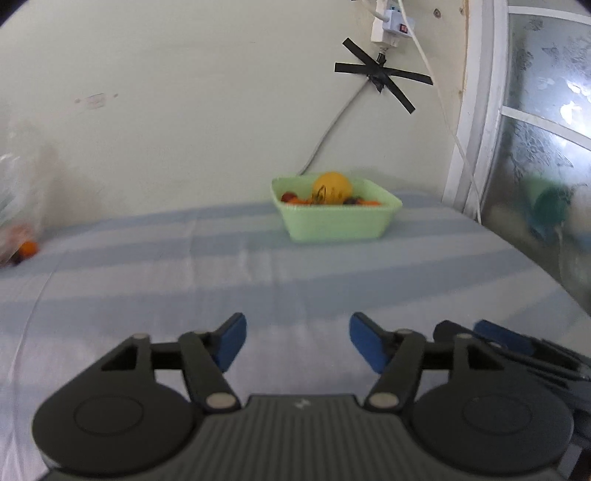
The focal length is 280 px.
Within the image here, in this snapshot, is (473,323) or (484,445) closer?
(484,445)

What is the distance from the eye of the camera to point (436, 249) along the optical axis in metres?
0.357

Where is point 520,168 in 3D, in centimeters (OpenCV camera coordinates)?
(48.5, -18.7, 44.8)

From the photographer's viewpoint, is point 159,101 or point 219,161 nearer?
point 159,101

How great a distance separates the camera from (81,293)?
236mm

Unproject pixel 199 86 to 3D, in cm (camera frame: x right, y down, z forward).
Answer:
(-16.5, -26.6, 36.1)

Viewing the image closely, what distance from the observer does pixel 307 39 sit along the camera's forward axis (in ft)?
1.197

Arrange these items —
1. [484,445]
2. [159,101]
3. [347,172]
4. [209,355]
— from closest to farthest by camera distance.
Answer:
[484,445], [209,355], [159,101], [347,172]

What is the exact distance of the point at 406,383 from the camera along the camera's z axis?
0.064 metres

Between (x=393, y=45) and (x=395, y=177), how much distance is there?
28.8 centimetres

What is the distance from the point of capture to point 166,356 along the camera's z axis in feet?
0.267

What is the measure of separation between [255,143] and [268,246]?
8.33 inches

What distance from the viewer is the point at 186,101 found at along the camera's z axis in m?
0.368

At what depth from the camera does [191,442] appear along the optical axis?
0.045m

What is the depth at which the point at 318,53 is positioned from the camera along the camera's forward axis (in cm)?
38.5

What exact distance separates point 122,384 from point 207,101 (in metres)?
0.441

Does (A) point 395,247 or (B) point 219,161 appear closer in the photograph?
(A) point 395,247

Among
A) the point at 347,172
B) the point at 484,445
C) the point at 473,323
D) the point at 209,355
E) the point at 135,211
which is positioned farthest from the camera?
the point at 347,172

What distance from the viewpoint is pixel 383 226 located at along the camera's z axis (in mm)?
364

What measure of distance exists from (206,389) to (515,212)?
68.3 centimetres

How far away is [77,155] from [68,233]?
138 mm

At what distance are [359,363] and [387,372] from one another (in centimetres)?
14.3

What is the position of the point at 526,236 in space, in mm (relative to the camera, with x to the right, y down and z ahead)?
(510, -35, 472)
